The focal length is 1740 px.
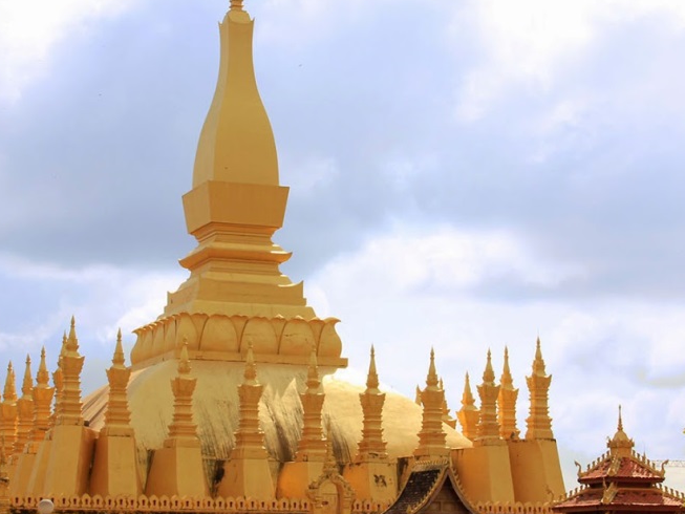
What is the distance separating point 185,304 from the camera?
156ft

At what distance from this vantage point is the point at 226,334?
152ft

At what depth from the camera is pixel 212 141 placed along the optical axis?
1929 inches

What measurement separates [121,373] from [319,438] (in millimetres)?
5200

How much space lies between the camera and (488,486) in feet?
141

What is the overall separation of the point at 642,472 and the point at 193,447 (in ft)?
41.4

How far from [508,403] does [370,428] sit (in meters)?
6.00

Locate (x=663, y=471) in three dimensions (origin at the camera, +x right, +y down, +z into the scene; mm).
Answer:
(5965, 3987, 32378)

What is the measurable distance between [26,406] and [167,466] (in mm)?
8209

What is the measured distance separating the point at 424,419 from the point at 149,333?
9147mm

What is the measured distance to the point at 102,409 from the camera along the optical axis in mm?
45115

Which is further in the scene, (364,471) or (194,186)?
(194,186)

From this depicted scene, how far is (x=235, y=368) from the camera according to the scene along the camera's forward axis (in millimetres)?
46081

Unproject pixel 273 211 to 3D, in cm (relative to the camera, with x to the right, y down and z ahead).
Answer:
(-195, -128, 4907)

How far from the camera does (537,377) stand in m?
45.5

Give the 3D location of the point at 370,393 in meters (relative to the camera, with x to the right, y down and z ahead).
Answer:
(0.70, 3.36, 42.70)

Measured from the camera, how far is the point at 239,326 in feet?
153

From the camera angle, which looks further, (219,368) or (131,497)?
(219,368)

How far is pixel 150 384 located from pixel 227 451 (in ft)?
8.77

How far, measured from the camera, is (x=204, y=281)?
47.5 m
